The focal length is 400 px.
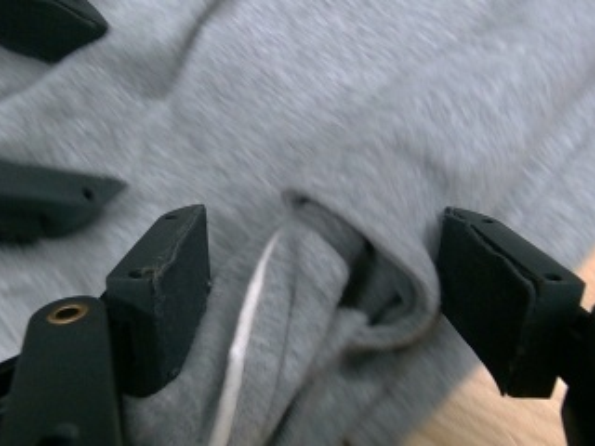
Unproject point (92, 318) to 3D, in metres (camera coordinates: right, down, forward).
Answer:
(-0.032, 0.015, 0.062)

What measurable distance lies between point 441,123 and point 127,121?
84 millimetres

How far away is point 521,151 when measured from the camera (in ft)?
0.332

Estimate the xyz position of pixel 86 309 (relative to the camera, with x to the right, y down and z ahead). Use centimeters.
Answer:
(-3.4, 1.4, 6.3)

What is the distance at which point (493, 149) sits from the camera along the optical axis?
96 millimetres

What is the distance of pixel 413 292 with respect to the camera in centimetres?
8.6

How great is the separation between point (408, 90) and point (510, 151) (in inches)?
1.15

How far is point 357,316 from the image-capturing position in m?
0.086

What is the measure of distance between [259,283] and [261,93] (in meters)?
0.061

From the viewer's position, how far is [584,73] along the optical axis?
0.117 metres

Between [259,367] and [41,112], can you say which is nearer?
[259,367]

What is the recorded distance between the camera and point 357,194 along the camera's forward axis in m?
0.085

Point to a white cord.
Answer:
[242,342]

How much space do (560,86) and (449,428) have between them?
0.305 feet

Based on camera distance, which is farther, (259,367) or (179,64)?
(179,64)

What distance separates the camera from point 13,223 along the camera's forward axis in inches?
3.11

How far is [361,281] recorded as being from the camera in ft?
0.289

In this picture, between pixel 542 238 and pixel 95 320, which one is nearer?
pixel 95 320
